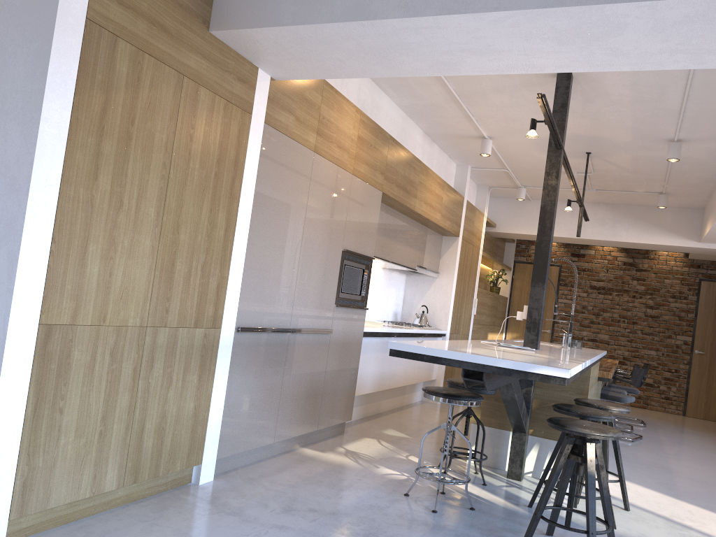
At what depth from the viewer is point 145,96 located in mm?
2635

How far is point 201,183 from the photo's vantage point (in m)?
3.02

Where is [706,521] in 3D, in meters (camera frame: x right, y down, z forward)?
(2.18, 1.52, 3.87)

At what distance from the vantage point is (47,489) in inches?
94.4

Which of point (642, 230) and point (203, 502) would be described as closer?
point (203, 502)

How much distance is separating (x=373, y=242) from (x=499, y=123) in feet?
5.80

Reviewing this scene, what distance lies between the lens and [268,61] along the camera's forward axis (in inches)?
128

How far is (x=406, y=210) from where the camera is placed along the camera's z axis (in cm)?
591

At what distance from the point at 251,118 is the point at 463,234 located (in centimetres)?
459

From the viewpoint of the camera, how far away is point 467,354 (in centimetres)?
276

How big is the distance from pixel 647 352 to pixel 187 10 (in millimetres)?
9094

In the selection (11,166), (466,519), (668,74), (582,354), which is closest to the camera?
(11,166)

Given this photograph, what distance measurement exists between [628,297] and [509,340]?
17.8 feet

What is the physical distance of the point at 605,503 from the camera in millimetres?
3004

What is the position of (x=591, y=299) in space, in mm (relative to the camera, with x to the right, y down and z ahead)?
(3839, 354, 10177)

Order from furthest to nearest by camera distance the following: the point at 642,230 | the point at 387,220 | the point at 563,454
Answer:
1. the point at 642,230
2. the point at 387,220
3. the point at 563,454

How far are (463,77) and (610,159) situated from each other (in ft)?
8.01

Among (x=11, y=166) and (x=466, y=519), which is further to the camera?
(x=466, y=519)

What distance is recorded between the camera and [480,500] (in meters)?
3.67

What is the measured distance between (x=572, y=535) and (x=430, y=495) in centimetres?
80

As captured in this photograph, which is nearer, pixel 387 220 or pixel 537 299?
pixel 537 299

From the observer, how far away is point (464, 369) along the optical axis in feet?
9.25

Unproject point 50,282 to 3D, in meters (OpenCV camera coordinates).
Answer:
(-1.14, 0.02, 2.31)
